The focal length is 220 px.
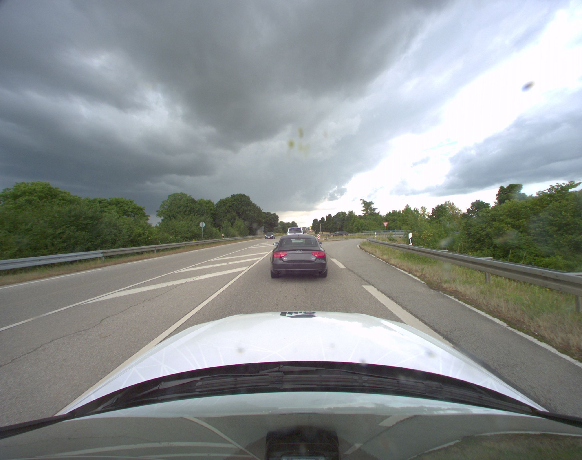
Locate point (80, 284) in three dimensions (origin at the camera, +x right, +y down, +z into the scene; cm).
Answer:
(-655, 168, 666)

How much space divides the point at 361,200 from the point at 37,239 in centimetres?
6058

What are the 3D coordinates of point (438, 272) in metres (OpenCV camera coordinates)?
(4.52, 1.35, 6.85)

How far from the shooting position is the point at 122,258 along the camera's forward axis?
1228cm

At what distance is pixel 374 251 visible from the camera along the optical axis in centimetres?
1399

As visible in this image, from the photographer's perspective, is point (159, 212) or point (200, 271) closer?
point (200, 271)

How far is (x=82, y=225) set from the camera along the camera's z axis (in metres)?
11.7

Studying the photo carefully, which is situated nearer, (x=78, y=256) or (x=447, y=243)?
(x=78, y=256)

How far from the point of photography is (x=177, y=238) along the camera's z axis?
20.3 meters

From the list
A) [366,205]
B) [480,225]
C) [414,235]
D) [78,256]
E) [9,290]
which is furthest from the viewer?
[366,205]

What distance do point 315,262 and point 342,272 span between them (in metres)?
1.99

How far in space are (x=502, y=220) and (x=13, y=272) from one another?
2734 centimetres

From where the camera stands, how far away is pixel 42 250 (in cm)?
1020

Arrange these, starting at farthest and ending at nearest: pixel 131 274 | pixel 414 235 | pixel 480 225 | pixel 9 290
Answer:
pixel 414 235, pixel 480 225, pixel 131 274, pixel 9 290

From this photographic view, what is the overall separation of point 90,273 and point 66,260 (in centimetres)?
161

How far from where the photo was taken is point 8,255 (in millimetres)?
8279

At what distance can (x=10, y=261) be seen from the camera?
8836 mm

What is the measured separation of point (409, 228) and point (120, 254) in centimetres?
2534

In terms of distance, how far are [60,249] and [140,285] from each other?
8.23m

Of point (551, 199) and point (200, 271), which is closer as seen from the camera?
point (200, 271)

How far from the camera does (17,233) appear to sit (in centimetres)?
944

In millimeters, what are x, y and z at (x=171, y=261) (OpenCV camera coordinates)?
(-6689, 1747, 11806)

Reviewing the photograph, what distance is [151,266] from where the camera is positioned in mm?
9978
